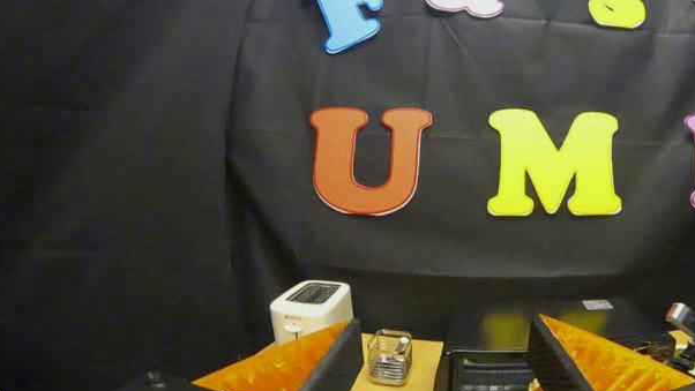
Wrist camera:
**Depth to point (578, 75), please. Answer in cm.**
The distance between the lens and point (578, 75) is 73.7 cm.

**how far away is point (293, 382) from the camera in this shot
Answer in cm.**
From the viewpoint of this photo, point (293, 382) is 10.4 cm away.

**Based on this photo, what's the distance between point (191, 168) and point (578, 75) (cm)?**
Point (578, 75) lies at a distance from point (191, 168) of about 99.2 cm.

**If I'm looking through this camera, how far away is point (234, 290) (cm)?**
Point (234, 290) is at a depth of 93.9 cm.

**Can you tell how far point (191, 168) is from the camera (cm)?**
The z-distance from the camera to point (191, 168) is 83.9 cm.

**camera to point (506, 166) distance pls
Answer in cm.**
From the viewpoint of this photo, point (506, 166) is 77.1 cm away.

